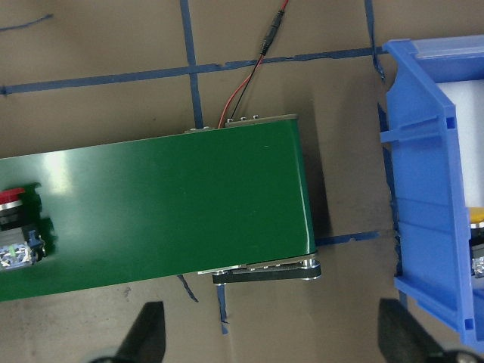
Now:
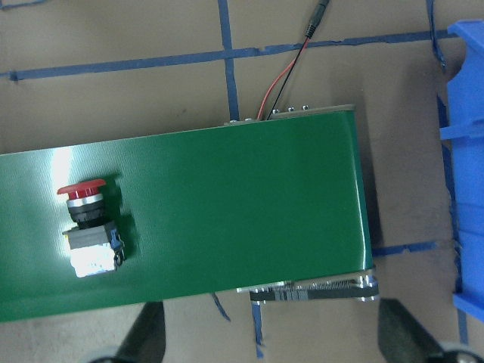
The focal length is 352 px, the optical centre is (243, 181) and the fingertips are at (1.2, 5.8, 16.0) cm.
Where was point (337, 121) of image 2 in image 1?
[283, 128]
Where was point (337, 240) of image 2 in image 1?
[284, 230]
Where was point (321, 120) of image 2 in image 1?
[268, 128]
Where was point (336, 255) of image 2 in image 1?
[283, 242]
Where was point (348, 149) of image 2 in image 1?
[292, 152]
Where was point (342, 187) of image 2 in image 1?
[287, 185]
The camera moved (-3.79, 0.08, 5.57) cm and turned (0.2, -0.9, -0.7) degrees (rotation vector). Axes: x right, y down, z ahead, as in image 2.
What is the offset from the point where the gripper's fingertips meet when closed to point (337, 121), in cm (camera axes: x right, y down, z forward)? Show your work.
Match in image 1: (283, 128)
Lens distortion: small
Corrected for the turn = (283, 128) rotated by (-0.2, 0.9, 0.7) degrees = (289, 130)
Shift in x = 289 - 337 = -48 px
Pixels from centre = 289 - 243 = 46 px
Depth = (focal length × move right - pixels from centre × move ahead) / shift = (352 × (-3.79) - 46 × 5.57) / (-48) = (-1334.08 - 256.22) / (-48) = -1590.3 / (-48) = 33.1 cm
Right of the camera = (x - centre x) × depth / focal length = (337 - 243) × 33.1 / 352 = 8.8 cm
Down from the camera = (y - centre y) × depth / focal length = (121 - 181) × 33.1 / 352 = -5.6 cm
Offset = (right, down, depth) - fingertips = (8.8, -5.6, 33.1) - (1.2, 5.8, 16.0) = (7.6, -11.4, 17.1) cm
Between the fingers? no
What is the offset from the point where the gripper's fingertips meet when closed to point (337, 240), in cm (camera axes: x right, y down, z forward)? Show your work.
Match in image 1: (284, 230)
Lens distortion: small
Corrected for the turn = (284, 230) rotated by (-0.2, 0.9, 0.7) degrees = (289, 232)
Shift in x = 289 - 337 = -48 px
Pixels from centre = 289 - 243 = 46 px
Depth = (focal length × move right - pixels from centre × move ahead) / shift = (352 × (-3.79) - 46 × 5.57) / (-48) = (-1334.08 - 256.22) / (-48) = -1590.3 / (-48) = 33.1 cm
Right of the camera = (x - centre x) × depth / focal length = (337 - 243) × 33.1 / 352 = 8.8 cm
Down from the camera = (y - centre y) × depth / focal length = (240 - 181) × 33.1 / 352 = 5.5 cm
Offset = (right, down, depth) - fingertips = (8.8, 5.5, 33.1) - (1.2, 5.8, 16.0) = (7.6, -0.3, 17.1) cm
Between the fingers? no
